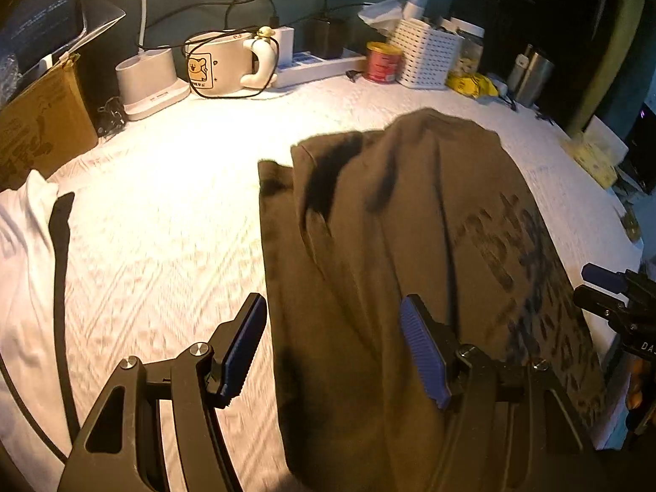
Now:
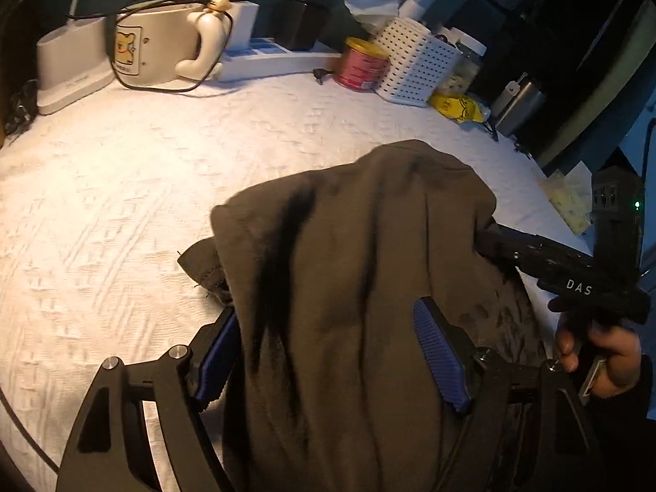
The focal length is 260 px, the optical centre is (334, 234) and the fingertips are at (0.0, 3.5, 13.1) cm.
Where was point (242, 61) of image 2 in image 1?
[290, 71]
